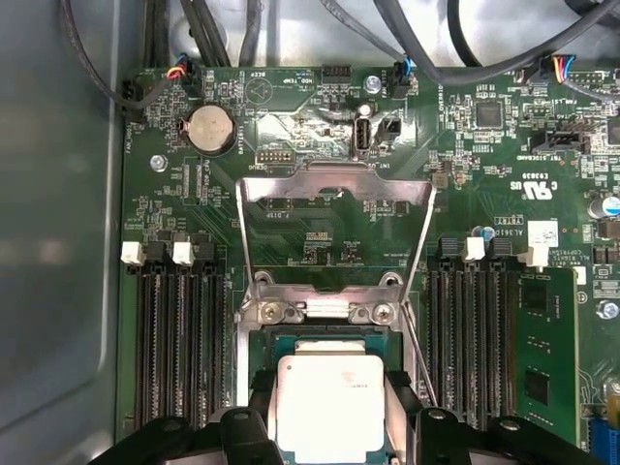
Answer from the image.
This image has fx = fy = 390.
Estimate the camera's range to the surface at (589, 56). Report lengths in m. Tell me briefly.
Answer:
Its depth is about 0.182 meters.
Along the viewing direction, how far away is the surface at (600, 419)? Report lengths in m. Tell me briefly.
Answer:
Around 0.159 meters.
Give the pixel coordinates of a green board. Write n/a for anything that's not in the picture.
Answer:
(320, 97)
